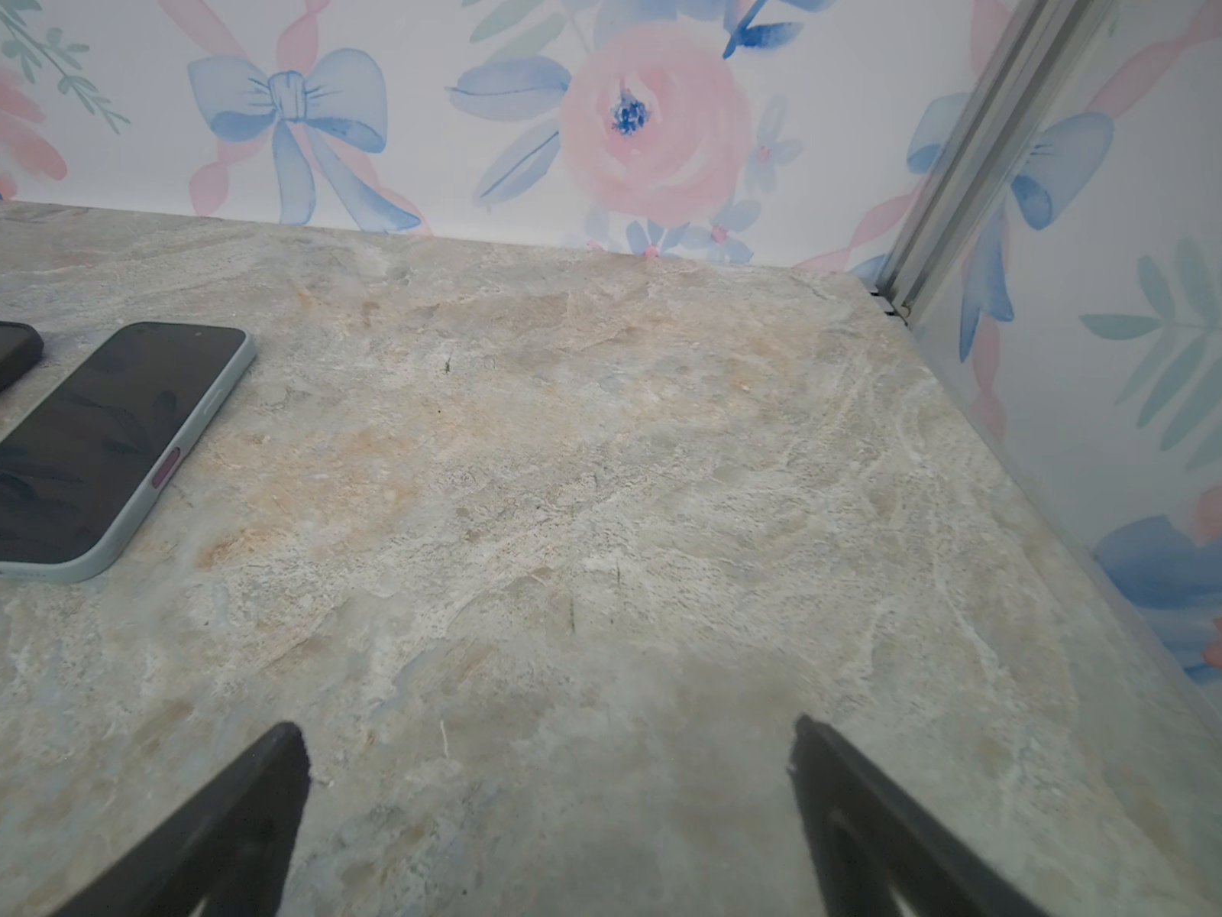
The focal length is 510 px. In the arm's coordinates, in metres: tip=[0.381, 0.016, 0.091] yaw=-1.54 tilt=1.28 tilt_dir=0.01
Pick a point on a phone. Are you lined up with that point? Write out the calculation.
Phone: pixel (47, 507)
Going straight down, the gripper lands at: (525, 859)
Gap right in the picture ≈ -0.195 m
Gap up in the picture ≈ 0.106 m
Picture right, in the arm's axes = (cos(yaw), sin(yaw)) = (cos(-1.54), sin(-1.54)) = (0.031, -1.000)
Picture up, in the arm's axes = (-sin(yaw), cos(yaw)) = (1.000, 0.031)
Move = gap right × picture right + gap up × picture up = -0.195 × (0.031, -1.000) + 0.106 × (1.000, 0.031) = (0.100, 0.198) m
Goal = tip + move = (0.381, 0.016) + (0.100, 0.198) = (0.481, 0.214) m
Length of the move = √(0.100² + 0.198²) = 0.222 m
Lined up (within 0.02 m)? 0.222 ≥ 0.02, so no
